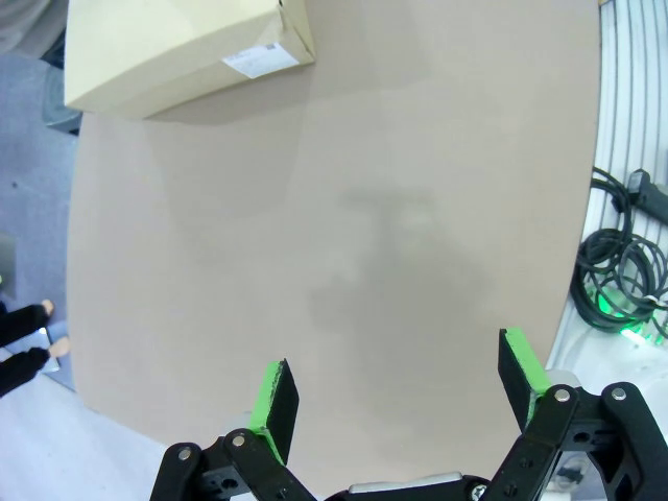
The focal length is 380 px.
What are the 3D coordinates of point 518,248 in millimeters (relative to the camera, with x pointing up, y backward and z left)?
(8, -347, -178)

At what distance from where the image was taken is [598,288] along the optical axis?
1.424ft

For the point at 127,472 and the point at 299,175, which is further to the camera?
the point at 127,472

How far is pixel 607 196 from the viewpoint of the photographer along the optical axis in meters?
0.446

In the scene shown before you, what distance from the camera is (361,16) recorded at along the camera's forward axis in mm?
333

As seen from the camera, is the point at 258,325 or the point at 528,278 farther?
the point at 258,325

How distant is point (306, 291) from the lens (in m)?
0.380

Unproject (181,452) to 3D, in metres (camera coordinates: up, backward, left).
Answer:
(-0.053, -0.088, 0.043)

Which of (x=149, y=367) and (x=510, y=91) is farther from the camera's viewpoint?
(x=149, y=367)

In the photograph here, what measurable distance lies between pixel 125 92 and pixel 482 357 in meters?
0.437

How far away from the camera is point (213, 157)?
37.3 centimetres

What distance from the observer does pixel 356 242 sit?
0.366 m

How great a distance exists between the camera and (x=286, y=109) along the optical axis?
1.169ft

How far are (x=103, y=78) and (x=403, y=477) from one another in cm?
51.7

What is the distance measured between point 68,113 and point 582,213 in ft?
4.365

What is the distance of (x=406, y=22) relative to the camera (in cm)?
32.8

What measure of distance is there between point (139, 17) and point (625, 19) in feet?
2.201
